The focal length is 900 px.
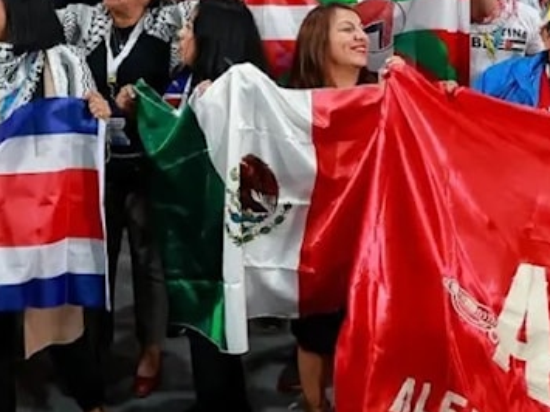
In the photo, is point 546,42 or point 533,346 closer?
point 533,346

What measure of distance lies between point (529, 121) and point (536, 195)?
0.22 meters

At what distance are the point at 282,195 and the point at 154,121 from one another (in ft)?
1.64

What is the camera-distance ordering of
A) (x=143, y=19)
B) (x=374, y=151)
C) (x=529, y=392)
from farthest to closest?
(x=143, y=19), (x=374, y=151), (x=529, y=392)

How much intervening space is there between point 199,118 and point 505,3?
2181 mm

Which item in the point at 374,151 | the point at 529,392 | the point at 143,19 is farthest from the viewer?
the point at 143,19

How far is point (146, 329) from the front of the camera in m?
3.80

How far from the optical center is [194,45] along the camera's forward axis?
3315mm

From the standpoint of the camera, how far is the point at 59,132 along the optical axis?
9.20 ft

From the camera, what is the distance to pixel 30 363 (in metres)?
4.07

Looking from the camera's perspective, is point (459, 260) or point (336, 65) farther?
point (336, 65)

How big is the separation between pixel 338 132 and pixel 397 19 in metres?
1.16

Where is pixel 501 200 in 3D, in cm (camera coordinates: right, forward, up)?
(60, 236, 1)

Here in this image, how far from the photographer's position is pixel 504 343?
2.28 meters

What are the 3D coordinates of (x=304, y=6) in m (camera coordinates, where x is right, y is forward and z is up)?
(0.13, 3.87, 0.86)

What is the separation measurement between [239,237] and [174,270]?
0.93ft

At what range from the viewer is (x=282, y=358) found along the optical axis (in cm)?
413

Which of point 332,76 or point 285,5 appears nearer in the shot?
point 332,76

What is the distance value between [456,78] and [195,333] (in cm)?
159

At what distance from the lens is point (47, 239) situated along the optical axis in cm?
282

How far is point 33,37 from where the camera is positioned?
3017 mm

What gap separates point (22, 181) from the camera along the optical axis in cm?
280

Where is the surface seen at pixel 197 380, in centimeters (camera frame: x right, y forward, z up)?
(-27, 314, -61)
